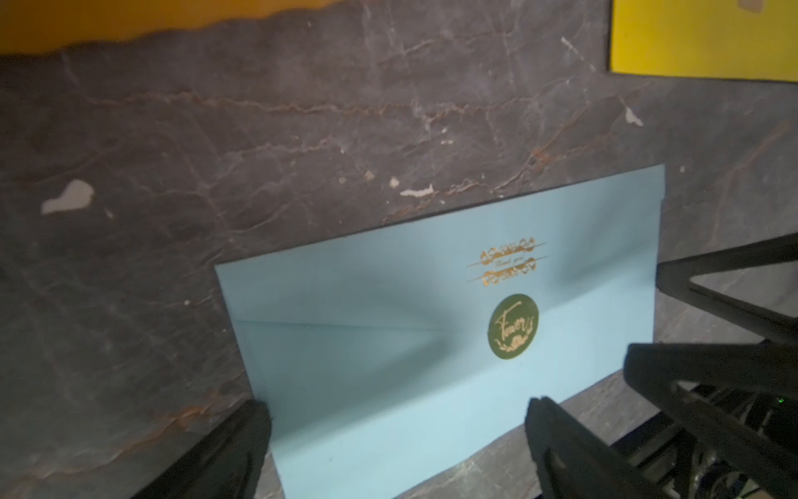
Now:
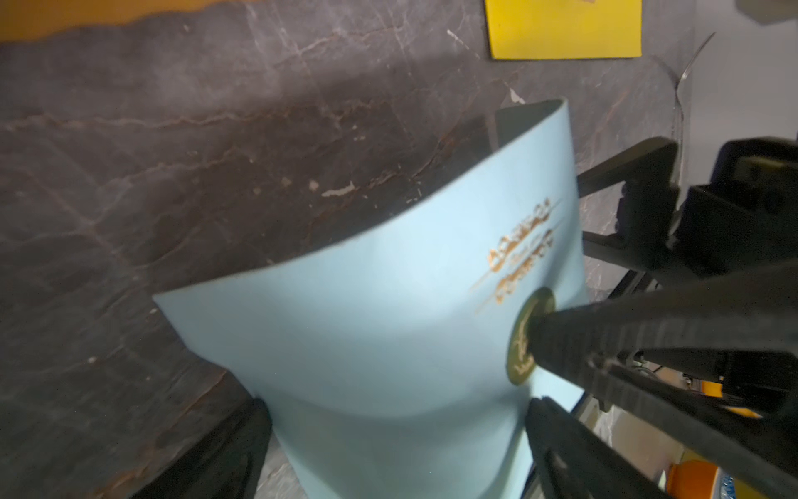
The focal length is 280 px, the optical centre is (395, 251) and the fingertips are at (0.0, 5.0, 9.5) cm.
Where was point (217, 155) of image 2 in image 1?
[314, 142]
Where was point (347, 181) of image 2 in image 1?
[427, 183]
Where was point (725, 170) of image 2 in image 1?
out of view
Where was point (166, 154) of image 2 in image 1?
[273, 135]
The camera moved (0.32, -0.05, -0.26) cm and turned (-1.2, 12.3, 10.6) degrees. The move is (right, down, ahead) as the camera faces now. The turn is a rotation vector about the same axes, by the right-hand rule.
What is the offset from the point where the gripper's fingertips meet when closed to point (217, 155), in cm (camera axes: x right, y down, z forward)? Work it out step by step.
In image 1: (314, 142)
Lens distortion: small
Corrected for the turn = (314, 142) rotated by (1.2, -12.3, -10.6) degrees = (220, 148)
Parallax in y = 148 - 155 = -7 px, too small to triangulate
Estimated depth: about 8.2 cm
Right of the camera: about -5.3 cm
Down from the camera: about -2.6 cm
Offset = (right, down, depth) - fingertips = (-5.3, -2.6, 8.2) - (0.0, 5.0, 9.5) = (-5.3, -7.6, -1.3) cm
Would closing now pinch that exact spot? no
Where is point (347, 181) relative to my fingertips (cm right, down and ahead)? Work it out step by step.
In image 1: (427, 183)
Lens distortion: small
Corrected for the turn = (427, 183) rotated by (1.2, -12.3, -10.6) degrees = (353, 177)
Parallax in x = 353 - 347 = 6 px, too small to triangulate
Estimated depth: about 10.7 cm
Right of the camera: about -1.8 cm
Down from the camera: about -2.5 cm
Offset = (right, down, depth) - fingertips = (-1.8, -2.5, 10.7) - (0.0, 5.0, 9.5) = (-1.8, -7.5, 1.2) cm
Would closing now pinch that exact spot? no
